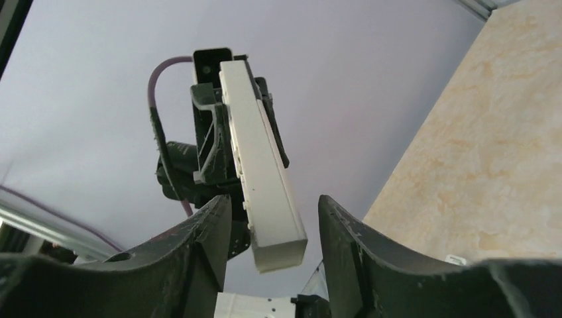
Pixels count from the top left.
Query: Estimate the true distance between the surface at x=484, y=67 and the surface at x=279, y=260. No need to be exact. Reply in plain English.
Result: Approximately 67 cm.
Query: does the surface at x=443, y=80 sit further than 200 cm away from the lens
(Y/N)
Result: N
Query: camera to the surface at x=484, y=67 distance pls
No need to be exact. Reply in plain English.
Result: I'd say 59 cm.
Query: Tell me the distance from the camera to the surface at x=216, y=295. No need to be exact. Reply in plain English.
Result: Looks like 11 cm.
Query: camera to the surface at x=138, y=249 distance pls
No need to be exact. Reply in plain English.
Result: The surface at x=138, y=249 sits about 8 cm away.
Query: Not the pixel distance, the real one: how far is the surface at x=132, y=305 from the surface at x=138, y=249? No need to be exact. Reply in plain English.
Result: Estimated: 3 cm.
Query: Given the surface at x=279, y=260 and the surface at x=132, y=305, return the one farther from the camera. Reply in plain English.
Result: The surface at x=279, y=260 sits farther back.
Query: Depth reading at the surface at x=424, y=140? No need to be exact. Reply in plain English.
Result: Maybe 66 cm.
